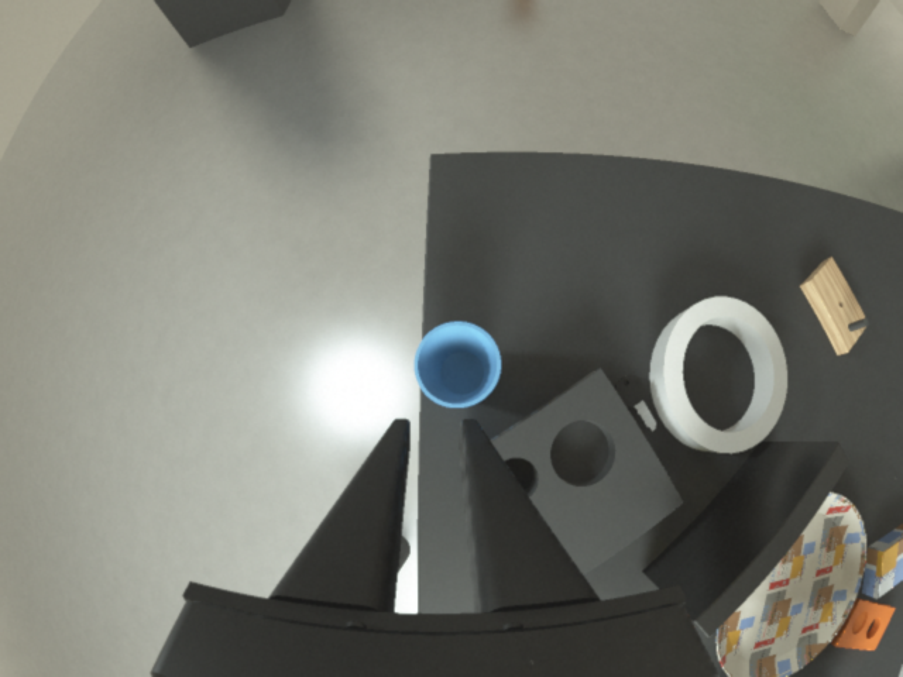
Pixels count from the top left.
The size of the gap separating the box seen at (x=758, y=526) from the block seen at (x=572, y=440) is 30 millimetres.
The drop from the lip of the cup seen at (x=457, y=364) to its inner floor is 39 millimetres.
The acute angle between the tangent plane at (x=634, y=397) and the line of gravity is 89 degrees.
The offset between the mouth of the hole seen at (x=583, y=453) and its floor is 14 millimetres.
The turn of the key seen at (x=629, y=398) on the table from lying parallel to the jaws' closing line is 59 degrees.
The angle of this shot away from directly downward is 13 degrees.
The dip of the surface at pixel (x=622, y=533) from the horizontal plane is 0 degrees.
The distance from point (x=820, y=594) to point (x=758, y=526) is 175 millimetres.
